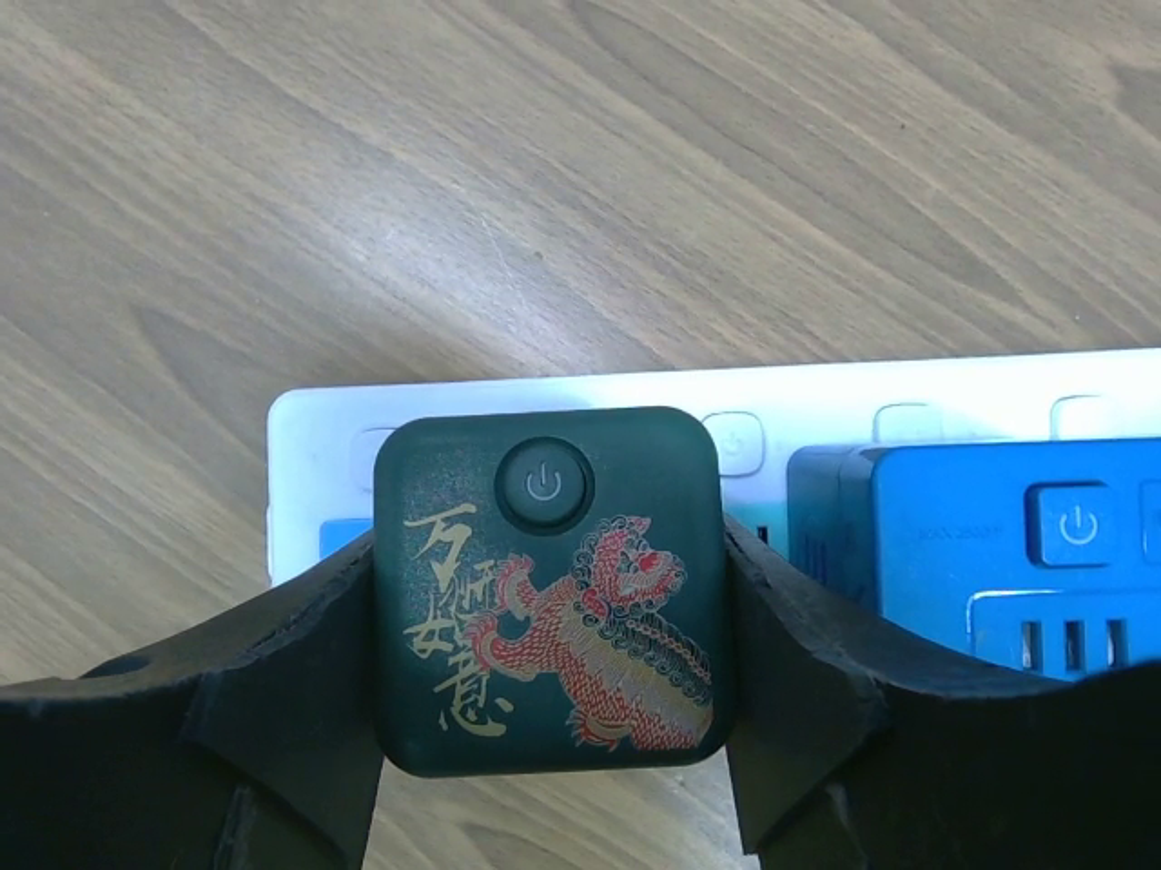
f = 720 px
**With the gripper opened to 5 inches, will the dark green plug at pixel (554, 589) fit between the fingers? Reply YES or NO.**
YES.

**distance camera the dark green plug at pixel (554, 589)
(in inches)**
4.1 inches.

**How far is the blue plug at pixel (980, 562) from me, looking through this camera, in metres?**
0.116 metres.

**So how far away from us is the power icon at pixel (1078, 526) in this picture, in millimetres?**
117 millimetres.

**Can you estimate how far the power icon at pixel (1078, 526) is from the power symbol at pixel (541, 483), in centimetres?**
8.9 centimetres.

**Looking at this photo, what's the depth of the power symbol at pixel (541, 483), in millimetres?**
105 millimetres.

